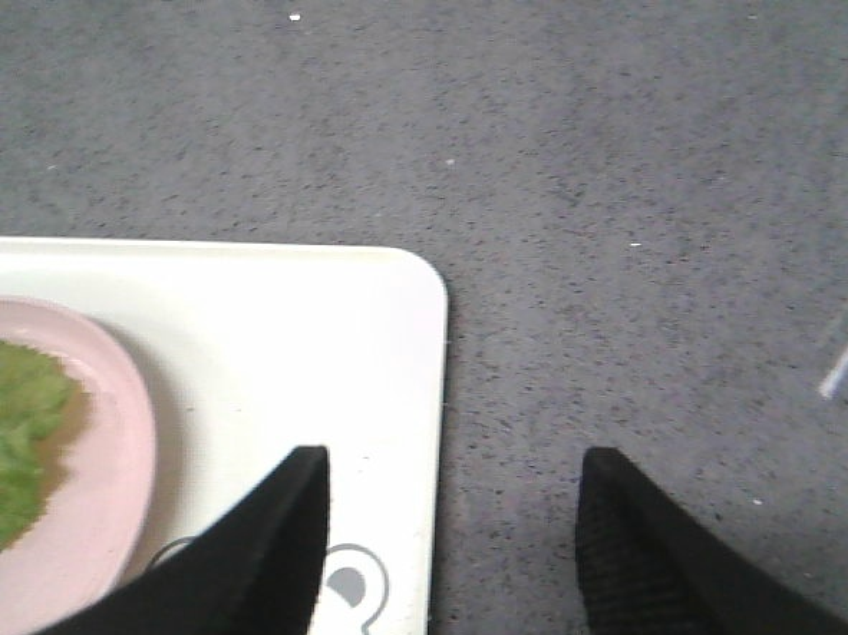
- the round pink plate located at [68, 559] lateral side: left
- gripper-frame vertical shift to the round pink plate located at [68, 559]: down: 5.2 inches
